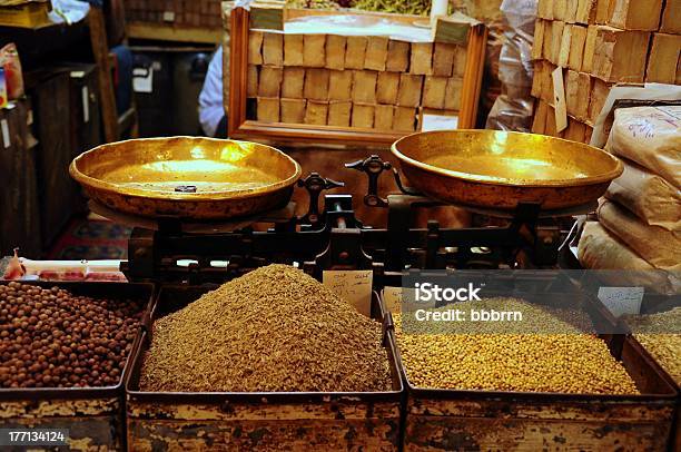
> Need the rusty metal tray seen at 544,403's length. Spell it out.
Thirty-one centimetres.
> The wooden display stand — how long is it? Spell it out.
Fifty-four centimetres.
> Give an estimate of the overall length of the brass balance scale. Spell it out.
Seventy-two centimetres.
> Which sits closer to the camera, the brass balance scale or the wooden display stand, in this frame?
The brass balance scale.
